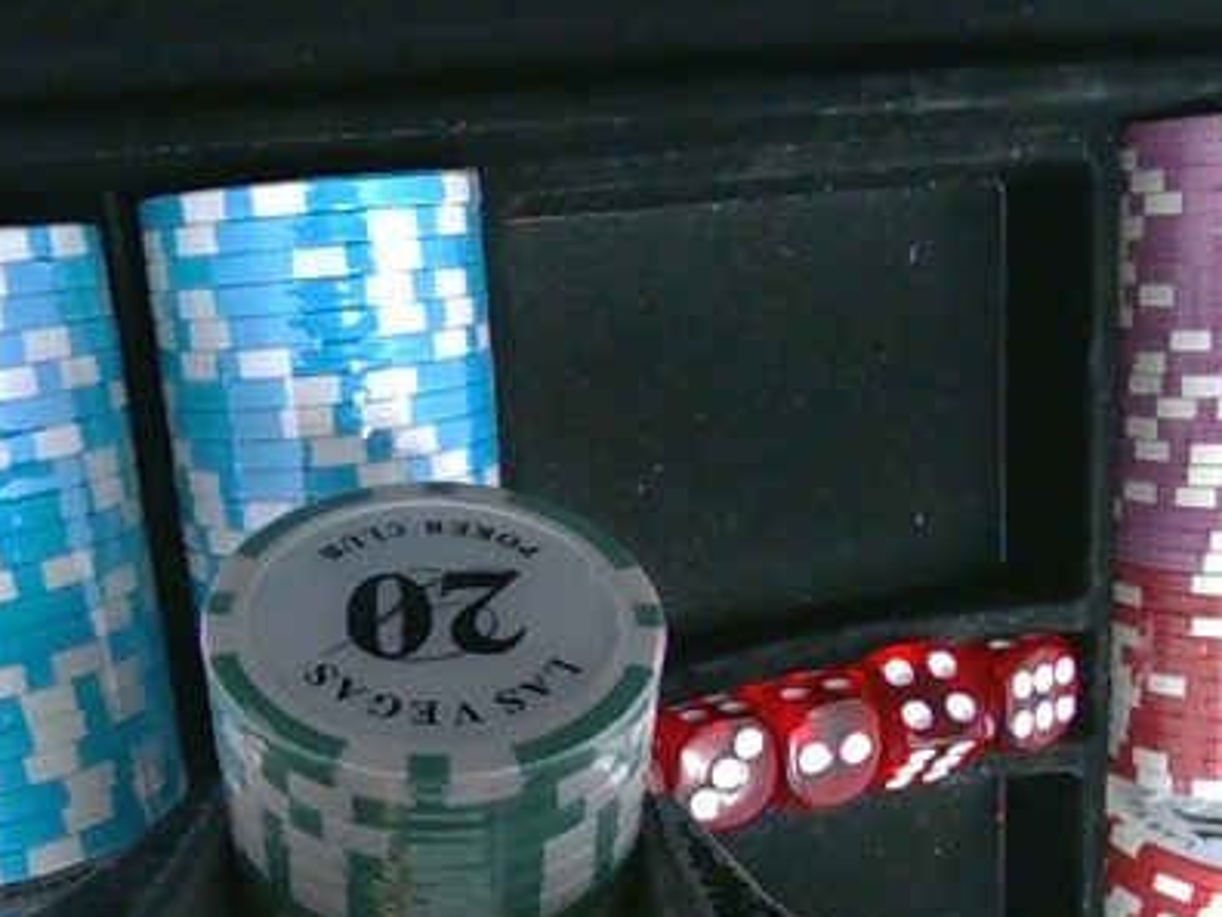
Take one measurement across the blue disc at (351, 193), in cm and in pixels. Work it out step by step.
True size ≈ 3.7 cm
Opposite edges: (139, 211), (477, 183)
Size in pixels = √((477 − 139)² + (211 − 183)²) = 339 px
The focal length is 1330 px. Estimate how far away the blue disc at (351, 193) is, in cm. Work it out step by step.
Distance = focal length × true size / size in pixels = 1330 × 3.7 / 339 = 14.5 cm
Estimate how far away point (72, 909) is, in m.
0.105
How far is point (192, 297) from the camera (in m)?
0.143
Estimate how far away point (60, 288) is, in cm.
13.6
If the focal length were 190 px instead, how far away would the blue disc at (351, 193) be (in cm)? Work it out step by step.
Distance = focal length × true size / size in pixels = 190 × 3.7 / 339 = 2.1 cm
